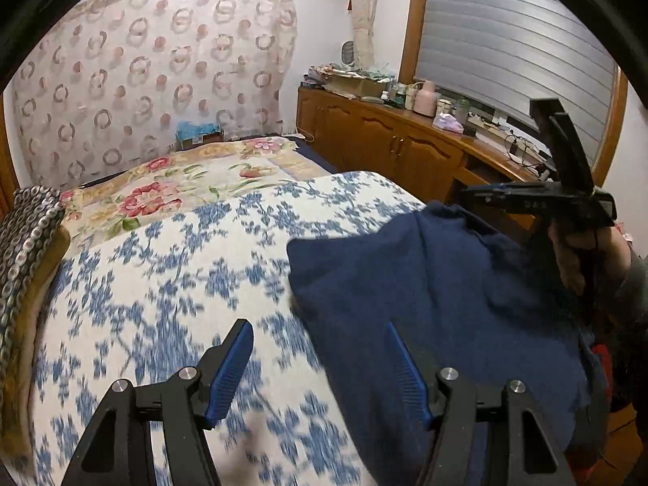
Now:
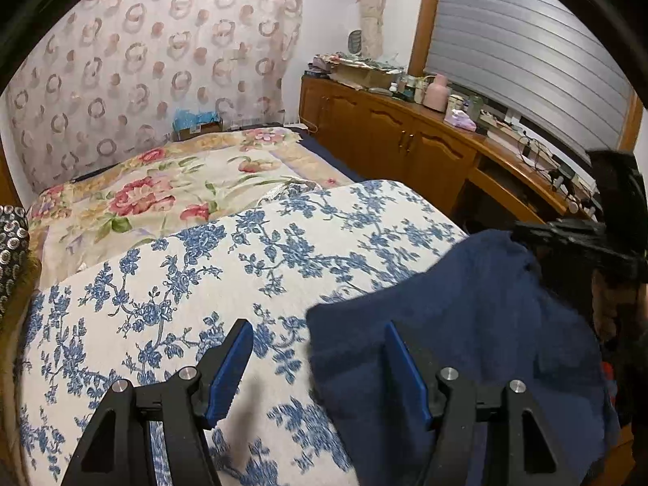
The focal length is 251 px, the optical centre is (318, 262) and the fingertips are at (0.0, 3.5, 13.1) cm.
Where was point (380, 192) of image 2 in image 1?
[357, 179]
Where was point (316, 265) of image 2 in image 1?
[300, 228]
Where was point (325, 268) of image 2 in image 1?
[307, 229]
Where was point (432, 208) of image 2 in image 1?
[402, 191]
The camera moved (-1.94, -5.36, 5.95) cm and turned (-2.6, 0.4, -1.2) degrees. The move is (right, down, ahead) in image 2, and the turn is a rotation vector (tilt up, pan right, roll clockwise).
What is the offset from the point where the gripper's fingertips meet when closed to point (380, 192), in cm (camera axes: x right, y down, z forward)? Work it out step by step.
In image 1: (357, 179)
Lens distortion: small
Corrected for the turn = (357, 179) rotated by (2.6, -0.4, 1.2) degrees = (358, 167)
Parallax in y = 167 - 192 = -25 px
Pixels from centre = 167 - 262 = -95 px
Depth = (focal length · move down - pixels from centre · move ahead) / parallax = (251 · (-5.36) - (-95) · 5.95) / (-25) = (-1345.36 - (-565.25)) / (-25) = -780.11 / (-25) = 31.2 cm
Right of the camera ≈ 8.0 cm
Down from the camera ≈ -9.2 cm
From the fingertips = (right, down, depth) - fingertips = (8.0, -9.2, 31.2) - (0.0, 3.5, 13.1) = (8.0, -12.7, 18.1) cm
Would closing now pinch that exact spot? no
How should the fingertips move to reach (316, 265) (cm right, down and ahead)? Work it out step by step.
In image 1: (300, 228)
Lens distortion: small
Corrected for the turn = (300, 228) rotated by (2.6, -0.4, 1.2) degrees = (299, 216)
Parallax in y = 216 - 265 = -49 px
Pixels from centre = 216 - 262 = -46 px
Depth = (focal length · move down - pixels from centre · move ahead) / parallax = (251 · (-5.36) - (-46) · 5.95) / (-49) = (-1345.36 - (-273.7)) / (-49) = -1071.66 / (-49) = 21.9 cm
Right of the camera = (x - centre x) · depth / focal length = (316 - 318) · 21.9 / 251 = -0.2 cm
Down from the camera = (y - centre y) · depth / focal length = (265 - 262) · 21.9 / 251 = 0.3 cm
From the fingertips = (right, down, depth) - fingertips = (-0.2, 0.3, 21.9) - (0.0, 3.5, 13.1) = (-0.2, -3.2, 8.8) cm
Would closing now pinch that exact spot? no
